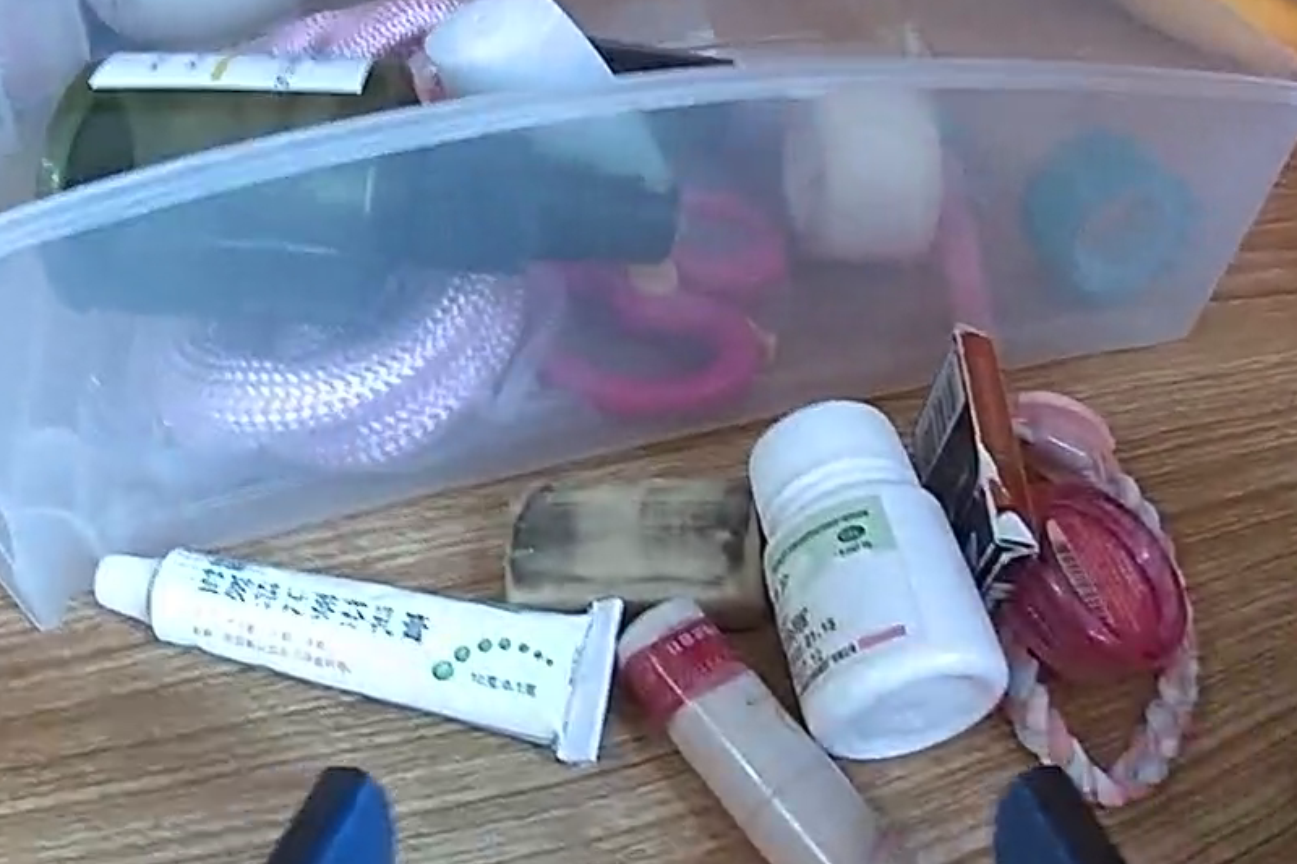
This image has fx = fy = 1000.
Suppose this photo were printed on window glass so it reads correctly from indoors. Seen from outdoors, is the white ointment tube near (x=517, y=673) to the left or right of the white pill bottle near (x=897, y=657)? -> right
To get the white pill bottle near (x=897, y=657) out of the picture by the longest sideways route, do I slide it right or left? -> left
